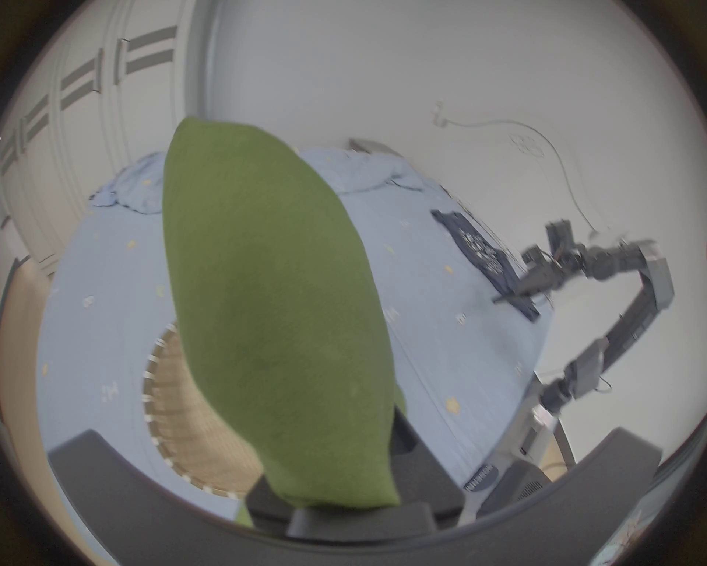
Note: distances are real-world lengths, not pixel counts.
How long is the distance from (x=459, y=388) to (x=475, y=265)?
51.5 cm

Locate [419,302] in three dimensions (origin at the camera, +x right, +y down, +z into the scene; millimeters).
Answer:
(172, 52, 481)

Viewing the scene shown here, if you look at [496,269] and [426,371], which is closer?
[426,371]

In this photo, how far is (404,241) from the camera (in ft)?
2.083

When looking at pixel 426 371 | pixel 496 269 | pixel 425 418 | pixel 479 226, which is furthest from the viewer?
pixel 479 226

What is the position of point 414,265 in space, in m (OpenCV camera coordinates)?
(0.188, -0.054, 0.571)

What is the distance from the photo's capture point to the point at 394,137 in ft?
4.800

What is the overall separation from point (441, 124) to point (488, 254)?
1.035 metres

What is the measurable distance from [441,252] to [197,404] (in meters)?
0.787

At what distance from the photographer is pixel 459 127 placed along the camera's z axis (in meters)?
0.942

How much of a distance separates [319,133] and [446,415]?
6.238ft

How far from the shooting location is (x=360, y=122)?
139.5cm

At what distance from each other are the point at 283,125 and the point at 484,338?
5.913 feet

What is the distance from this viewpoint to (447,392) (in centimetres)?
34.5

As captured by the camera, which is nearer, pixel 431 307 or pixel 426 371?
pixel 426 371

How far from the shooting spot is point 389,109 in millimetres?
1370

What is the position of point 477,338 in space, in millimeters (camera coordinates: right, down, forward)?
(343, 153, 460)

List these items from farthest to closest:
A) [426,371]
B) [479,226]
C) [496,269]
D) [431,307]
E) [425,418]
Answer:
[479,226] > [496,269] > [431,307] > [426,371] > [425,418]

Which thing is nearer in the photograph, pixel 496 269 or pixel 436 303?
pixel 436 303

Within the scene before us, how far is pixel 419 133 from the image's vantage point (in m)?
1.207

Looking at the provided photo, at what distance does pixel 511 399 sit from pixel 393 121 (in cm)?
217.3

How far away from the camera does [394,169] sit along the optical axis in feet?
3.006

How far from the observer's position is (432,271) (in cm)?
57.8
